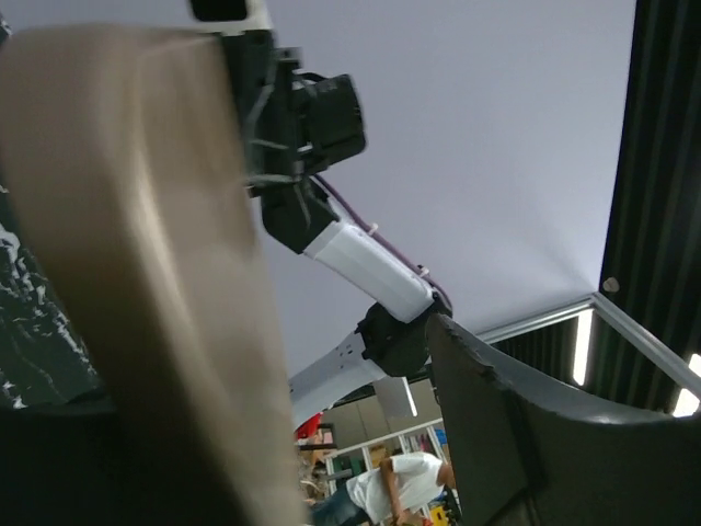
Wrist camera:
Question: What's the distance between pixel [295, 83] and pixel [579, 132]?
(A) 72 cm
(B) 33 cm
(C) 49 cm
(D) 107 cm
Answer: (A) 72 cm

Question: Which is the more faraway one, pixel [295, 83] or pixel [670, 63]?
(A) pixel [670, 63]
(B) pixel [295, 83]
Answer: (A) pixel [670, 63]

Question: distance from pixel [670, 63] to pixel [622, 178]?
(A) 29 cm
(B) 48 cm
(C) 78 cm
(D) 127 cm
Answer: (C) 78 cm

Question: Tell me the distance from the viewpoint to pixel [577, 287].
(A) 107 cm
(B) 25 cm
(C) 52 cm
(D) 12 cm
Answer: (A) 107 cm

